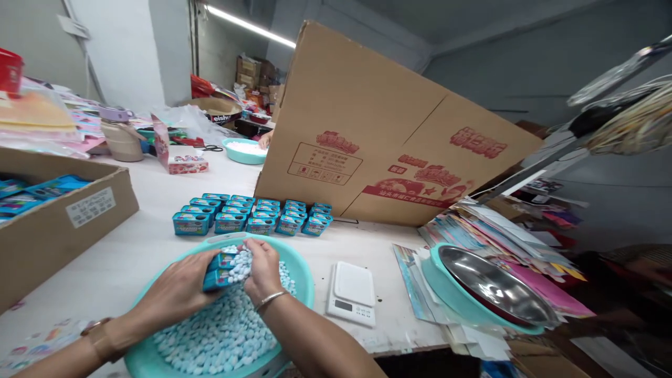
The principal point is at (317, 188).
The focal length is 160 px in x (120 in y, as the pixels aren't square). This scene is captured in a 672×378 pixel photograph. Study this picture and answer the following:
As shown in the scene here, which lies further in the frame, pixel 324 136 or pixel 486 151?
pixel 486 151

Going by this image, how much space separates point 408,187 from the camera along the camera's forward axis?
0.716 m

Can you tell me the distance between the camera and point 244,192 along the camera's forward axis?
32.92 inches

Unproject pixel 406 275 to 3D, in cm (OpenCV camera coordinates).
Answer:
(35.0, 45.8, 64.7)

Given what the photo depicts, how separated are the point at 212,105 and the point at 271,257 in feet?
7.027

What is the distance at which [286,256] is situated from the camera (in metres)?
0.459

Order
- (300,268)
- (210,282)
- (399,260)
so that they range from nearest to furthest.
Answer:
(210,282) < (300,268) < (399,260)

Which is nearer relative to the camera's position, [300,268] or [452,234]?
[300,268]

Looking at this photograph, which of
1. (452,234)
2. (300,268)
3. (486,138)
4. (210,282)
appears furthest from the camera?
(452,234)

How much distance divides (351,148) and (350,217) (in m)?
0.481

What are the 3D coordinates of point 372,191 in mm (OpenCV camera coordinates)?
(237, 16, 711)

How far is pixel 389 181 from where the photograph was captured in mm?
676

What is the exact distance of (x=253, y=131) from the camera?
3.241 metres

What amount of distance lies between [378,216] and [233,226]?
25.75 inches

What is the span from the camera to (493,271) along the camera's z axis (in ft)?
1.958

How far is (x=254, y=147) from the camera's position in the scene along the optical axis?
3.709ft

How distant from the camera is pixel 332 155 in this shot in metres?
0.562

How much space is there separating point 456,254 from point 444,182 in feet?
1.301

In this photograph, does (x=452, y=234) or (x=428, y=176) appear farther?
(x=452, y=234)

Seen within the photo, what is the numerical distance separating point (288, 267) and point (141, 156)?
2.963 feet

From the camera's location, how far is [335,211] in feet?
2.573

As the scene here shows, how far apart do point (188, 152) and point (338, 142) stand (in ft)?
2.503

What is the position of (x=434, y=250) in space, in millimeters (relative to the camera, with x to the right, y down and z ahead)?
(408, 287, 572)
